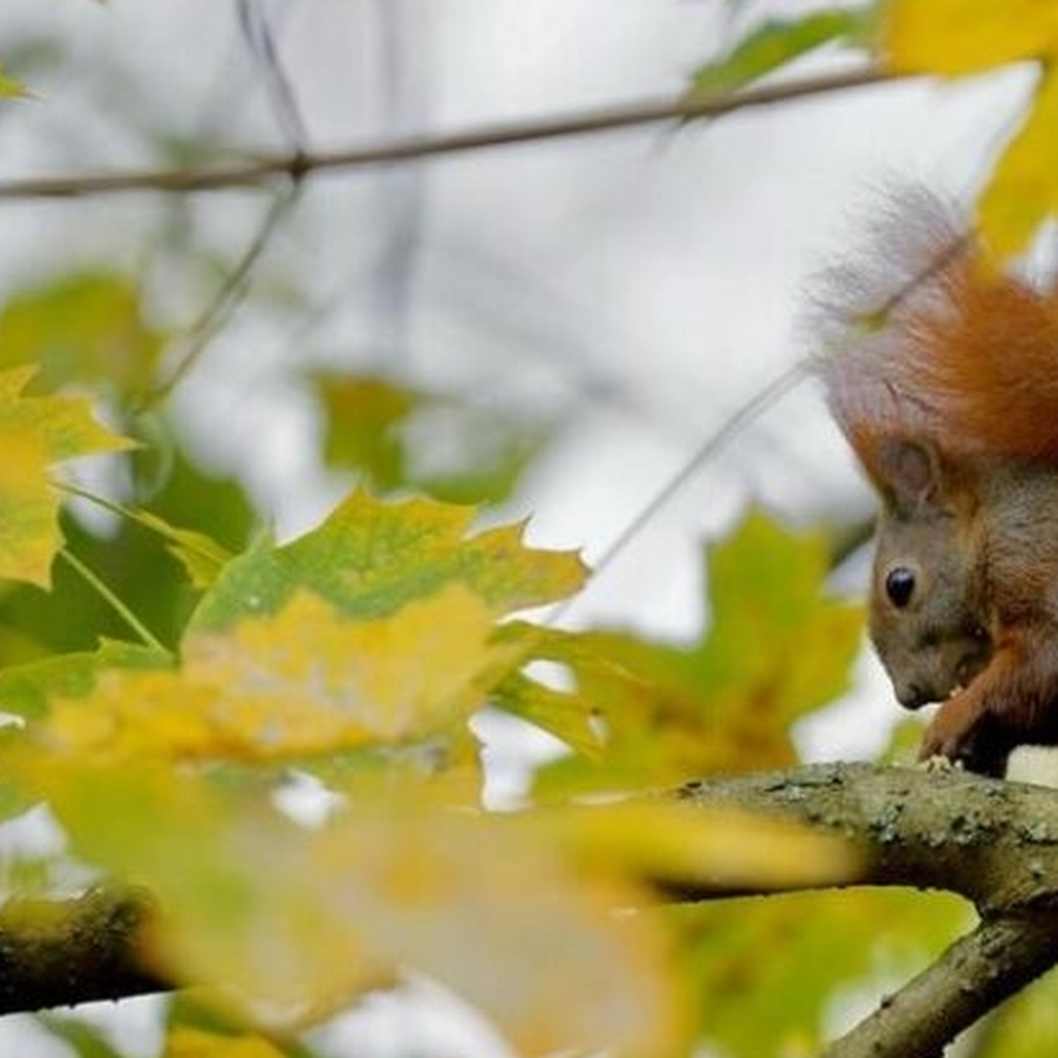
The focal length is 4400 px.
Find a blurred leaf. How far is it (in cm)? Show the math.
Position in the image: (388, 905)
Opposite edges: (37, 790), (672, 977)
Size in the image = sqrt((672 - 37)^2 + (977 - 790)^2) = 662 px
Physical size: about 14.0 cm
Distance = focal length * physical size / size in the image = 4400 * 14.0 / 662 = 93.1 cm
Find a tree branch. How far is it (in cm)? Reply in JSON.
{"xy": [303, 162], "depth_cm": 106.1}
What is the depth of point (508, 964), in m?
0.92
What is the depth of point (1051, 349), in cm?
180.3
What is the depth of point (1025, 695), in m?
1.84
